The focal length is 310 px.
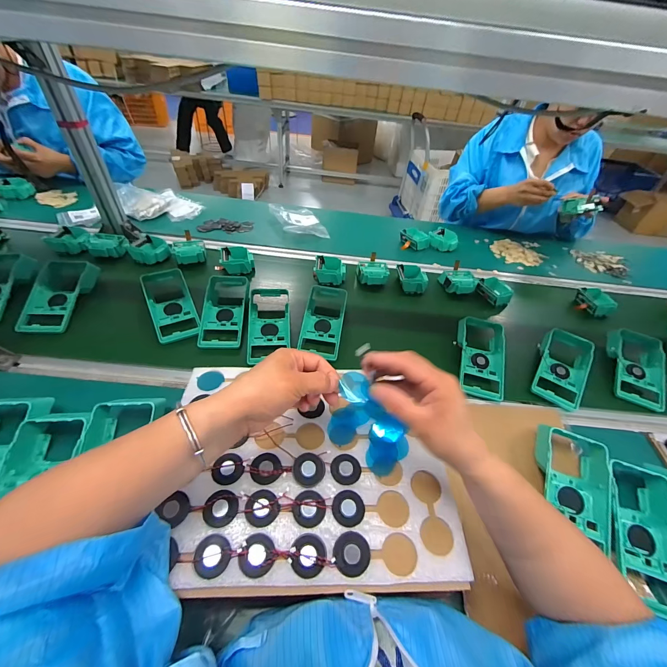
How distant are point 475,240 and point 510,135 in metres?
0.349

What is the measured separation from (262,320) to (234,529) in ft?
1.355

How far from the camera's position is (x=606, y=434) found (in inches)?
21.22

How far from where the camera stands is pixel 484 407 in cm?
55.5

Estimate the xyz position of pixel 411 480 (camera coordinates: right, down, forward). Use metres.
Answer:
(0.089, 0.168, 0.352)

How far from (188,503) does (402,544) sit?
0.726 ft

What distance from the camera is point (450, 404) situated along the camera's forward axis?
0.276 m

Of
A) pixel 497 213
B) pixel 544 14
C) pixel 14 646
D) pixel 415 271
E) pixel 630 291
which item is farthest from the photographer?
pixel 497 213

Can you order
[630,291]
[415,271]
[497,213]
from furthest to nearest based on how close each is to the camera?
[497,213]
[630,291]
[415,271]

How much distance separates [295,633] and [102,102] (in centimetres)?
152.1

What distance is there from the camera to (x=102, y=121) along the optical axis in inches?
41.68

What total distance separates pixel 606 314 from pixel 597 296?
51 mm

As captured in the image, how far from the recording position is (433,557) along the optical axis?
302mm

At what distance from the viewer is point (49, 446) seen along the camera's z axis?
1.450ft

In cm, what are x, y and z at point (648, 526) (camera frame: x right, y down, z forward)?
(44.1, 27.0, 43.0)

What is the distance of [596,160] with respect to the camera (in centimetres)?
102.2

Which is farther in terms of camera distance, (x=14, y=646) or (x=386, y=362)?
(x=386, y=362)

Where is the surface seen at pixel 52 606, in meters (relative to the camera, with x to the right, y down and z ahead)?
(-0.187, 0.181, 0.204)

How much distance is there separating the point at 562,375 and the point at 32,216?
5.150 ft

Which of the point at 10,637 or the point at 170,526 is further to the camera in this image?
the point at 170,526

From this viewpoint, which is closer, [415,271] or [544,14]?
[544,14]

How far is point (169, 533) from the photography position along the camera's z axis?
0.965 ft

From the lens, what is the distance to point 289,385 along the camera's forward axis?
0.279 meters
